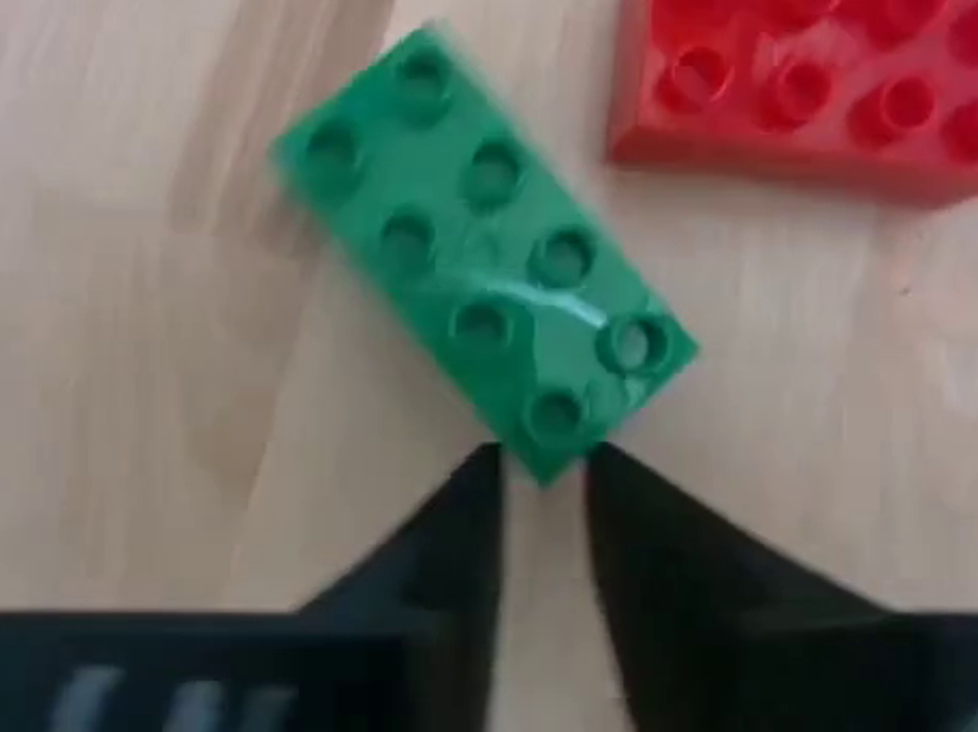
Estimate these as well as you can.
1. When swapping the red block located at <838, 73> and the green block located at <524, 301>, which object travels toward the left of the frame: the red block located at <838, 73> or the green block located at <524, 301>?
The red block
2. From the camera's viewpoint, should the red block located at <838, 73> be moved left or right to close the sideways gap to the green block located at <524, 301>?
Left
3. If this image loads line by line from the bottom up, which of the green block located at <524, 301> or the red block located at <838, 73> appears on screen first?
The green block
